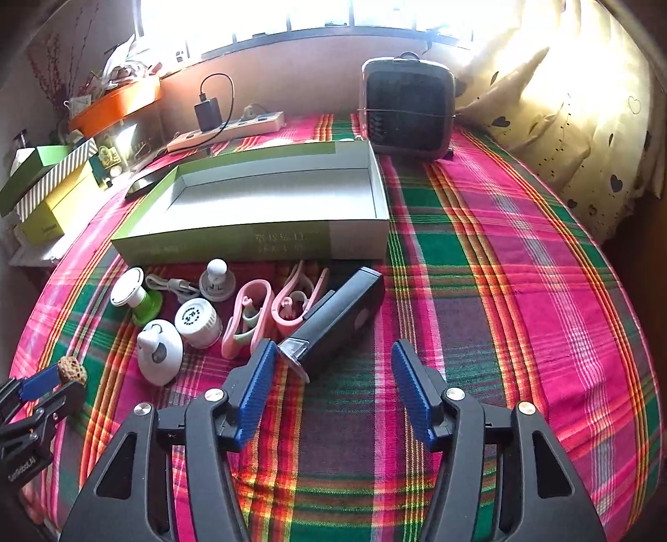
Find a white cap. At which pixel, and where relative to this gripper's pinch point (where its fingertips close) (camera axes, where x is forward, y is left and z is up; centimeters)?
(198, 322), offset (0.4, 7.8, 1.2)

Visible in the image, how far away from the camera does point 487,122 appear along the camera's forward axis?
1.331ft

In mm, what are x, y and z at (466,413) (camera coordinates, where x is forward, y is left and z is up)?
(63, -41, -41)

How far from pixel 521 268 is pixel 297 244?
0.584ft

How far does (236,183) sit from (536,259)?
321 mm

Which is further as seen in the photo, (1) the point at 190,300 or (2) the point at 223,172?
(2) the point at 223,172

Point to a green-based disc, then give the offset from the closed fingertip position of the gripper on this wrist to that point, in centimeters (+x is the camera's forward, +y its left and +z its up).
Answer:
(136, 297), offset (1.3, 13.8, 2.4)

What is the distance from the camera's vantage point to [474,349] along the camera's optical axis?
0.430 ft

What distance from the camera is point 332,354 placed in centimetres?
12.5

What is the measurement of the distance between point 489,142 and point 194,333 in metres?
0.549

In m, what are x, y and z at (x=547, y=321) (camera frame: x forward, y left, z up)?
(0.135, -0.156, -0.030)

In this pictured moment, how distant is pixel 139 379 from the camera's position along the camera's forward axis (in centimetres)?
12.6

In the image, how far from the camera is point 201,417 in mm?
62

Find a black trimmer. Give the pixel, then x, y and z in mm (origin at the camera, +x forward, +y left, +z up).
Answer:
(338,319), at (122, -3, -19)

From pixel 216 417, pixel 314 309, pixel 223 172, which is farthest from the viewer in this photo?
pixel 223 172

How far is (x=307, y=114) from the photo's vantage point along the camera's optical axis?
1.638 ft

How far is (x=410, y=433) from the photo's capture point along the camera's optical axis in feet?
0.346

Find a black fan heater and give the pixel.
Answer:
(409, 109)

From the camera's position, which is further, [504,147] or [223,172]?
[504,147]

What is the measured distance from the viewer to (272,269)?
0.181m

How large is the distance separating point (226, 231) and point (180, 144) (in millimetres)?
431

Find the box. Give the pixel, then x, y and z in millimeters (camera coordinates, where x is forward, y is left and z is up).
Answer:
(267,200), at (240, 63, 78)
